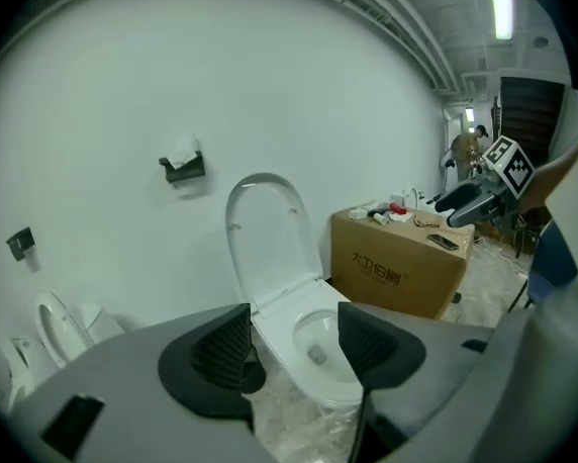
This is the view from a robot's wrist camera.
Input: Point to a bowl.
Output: <316, 346>
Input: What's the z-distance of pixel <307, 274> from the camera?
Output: 745 mm
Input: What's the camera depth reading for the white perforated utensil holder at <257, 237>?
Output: I can't see the white perforated utensil holder here.
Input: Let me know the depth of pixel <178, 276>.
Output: 701 mm
